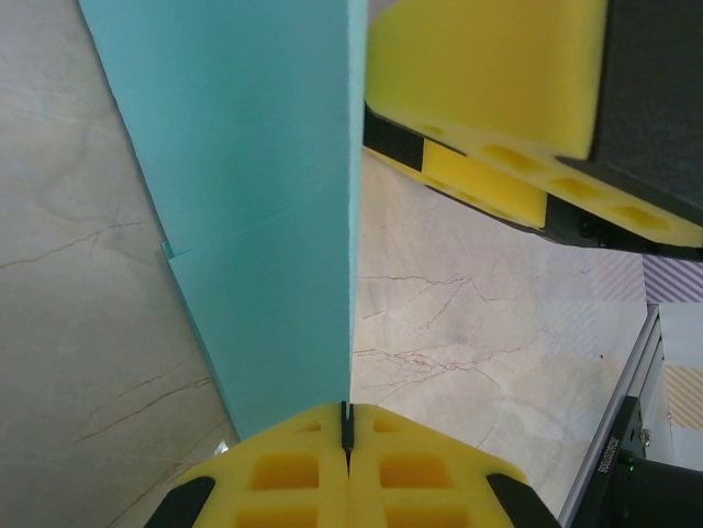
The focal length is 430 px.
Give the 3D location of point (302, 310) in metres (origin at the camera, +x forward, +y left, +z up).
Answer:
(0.109, 0.011, -0.011)

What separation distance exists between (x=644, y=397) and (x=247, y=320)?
499 millimetres

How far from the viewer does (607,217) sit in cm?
7.7

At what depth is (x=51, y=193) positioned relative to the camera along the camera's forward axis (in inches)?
2.91

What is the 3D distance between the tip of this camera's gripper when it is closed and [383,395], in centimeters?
4.7

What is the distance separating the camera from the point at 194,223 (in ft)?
0.300

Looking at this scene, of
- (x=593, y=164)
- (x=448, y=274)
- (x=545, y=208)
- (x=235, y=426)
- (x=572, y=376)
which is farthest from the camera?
(x=572, y=376)

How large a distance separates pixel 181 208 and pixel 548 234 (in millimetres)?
101

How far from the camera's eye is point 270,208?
0.103 meters

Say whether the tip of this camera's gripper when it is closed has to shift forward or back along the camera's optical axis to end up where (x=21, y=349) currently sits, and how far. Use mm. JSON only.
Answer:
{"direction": "back", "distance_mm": 23}

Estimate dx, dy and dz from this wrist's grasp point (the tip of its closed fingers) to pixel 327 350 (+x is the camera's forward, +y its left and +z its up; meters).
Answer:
(0.019, 0.005, 0.013)

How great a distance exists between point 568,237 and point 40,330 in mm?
129

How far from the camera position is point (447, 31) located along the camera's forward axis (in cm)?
6.4

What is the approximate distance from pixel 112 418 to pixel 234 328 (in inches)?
1.16

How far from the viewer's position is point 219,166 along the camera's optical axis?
95 mm

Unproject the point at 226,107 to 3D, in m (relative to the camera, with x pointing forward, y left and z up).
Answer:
(0.095, 0.026, 0.035)

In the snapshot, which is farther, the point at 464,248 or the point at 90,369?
the point at 464,248

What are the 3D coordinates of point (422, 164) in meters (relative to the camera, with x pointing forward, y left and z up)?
(0.118, -0.021, 0.028)

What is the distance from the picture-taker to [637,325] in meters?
0.443

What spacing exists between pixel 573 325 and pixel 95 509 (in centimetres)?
28.8

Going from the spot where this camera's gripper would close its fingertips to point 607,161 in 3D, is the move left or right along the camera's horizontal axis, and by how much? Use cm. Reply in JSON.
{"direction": "right", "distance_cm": 3.3}

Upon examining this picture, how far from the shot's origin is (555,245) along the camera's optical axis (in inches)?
10.44

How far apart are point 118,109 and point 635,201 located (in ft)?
0.298

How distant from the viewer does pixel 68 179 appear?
0.249 ft

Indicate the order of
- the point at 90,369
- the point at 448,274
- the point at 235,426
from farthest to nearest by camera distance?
1. the point at 448,274
2. the point at 235,426
3. the point at 90,369

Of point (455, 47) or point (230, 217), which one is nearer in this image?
point (455, 47)

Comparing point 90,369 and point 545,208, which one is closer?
point 90,369
